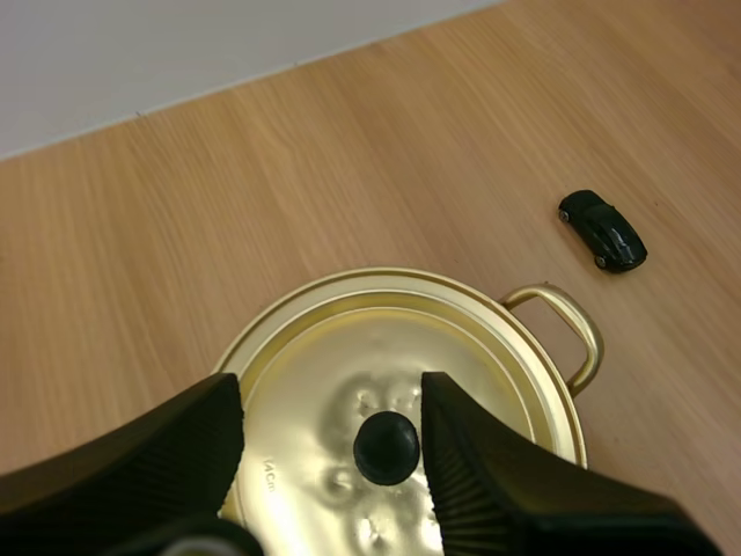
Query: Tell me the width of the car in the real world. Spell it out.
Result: Thirty millimetres
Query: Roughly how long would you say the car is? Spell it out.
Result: Sixty-five millimetres
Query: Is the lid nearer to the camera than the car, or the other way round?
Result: The lid
